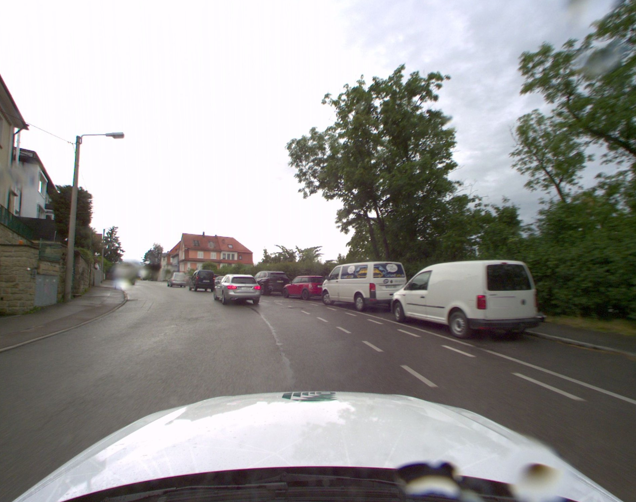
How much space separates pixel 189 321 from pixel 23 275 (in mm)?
6224

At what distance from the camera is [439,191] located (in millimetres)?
16525

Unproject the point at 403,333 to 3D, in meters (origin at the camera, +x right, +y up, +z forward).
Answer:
(2.17, -2.10, 8.31)

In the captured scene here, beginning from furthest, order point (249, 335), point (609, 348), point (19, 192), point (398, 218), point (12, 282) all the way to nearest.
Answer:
point (19, 192) → point (398, 218) → point (12, 282) → point (249, 335) → point (609, 348)

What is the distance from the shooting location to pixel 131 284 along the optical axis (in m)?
45.4

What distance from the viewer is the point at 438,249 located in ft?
53.5

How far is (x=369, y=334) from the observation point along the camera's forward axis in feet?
27.1

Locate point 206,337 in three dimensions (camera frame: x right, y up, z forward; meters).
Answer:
(-2.79, -2.13, 7.92)

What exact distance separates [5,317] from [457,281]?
13.8m

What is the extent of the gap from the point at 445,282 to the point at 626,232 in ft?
18.7

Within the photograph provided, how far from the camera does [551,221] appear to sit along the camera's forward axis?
424 inches

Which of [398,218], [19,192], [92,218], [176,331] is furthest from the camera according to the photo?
[19,192]

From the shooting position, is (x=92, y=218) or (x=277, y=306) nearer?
(x=277, y=306)

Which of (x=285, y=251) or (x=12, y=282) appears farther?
(x=285, y=251)

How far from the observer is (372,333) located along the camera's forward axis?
8.38 m

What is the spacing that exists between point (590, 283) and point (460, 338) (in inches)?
171

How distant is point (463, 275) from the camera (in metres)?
7.78

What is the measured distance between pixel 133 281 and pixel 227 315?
4065 cm

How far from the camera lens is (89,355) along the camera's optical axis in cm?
627

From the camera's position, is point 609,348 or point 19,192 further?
point 19,192

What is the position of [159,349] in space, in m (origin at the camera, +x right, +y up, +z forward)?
(-3.33, -2.05, 6.60)

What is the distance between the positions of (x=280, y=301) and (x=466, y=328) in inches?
487

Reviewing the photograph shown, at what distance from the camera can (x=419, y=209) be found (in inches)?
639
